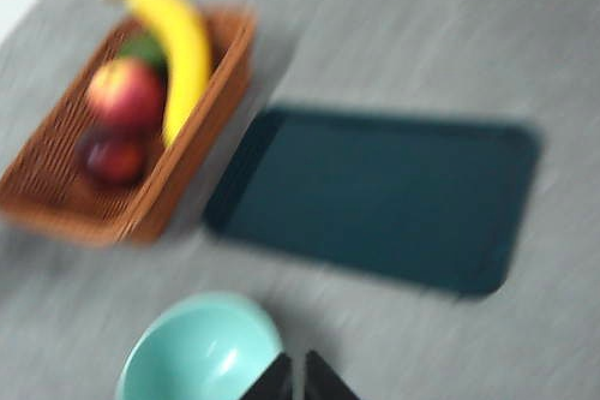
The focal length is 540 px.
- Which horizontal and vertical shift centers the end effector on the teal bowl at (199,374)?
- 2.9 inches left / 6.9 inches down
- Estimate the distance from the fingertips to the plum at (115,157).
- 17.5 inches
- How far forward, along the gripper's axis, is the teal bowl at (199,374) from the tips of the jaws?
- 9.7 inches
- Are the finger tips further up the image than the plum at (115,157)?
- no
